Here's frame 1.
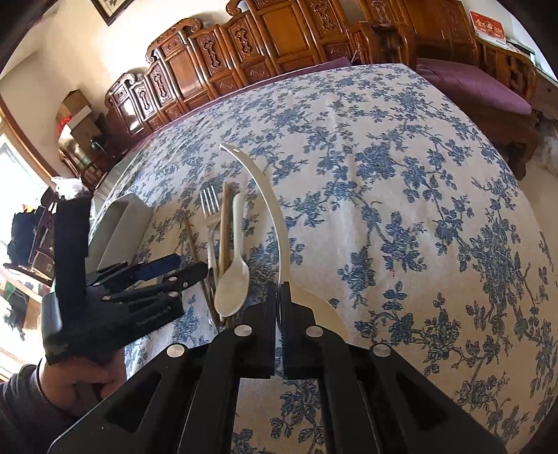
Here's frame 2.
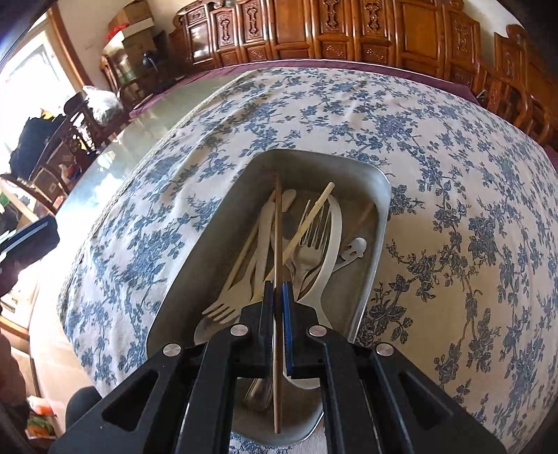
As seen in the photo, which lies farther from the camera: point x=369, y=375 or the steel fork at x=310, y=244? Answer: the steel fork at x=310, y=244
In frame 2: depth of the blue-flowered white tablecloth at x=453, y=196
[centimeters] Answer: 18.6 cm
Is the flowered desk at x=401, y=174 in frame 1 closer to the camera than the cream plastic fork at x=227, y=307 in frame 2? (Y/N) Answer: N
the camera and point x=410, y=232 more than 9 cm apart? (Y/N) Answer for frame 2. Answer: Y
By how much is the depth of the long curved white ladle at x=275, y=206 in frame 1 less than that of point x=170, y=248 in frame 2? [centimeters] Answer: 8.1 cm
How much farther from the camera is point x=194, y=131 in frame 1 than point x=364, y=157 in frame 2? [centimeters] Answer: 28.6 cm
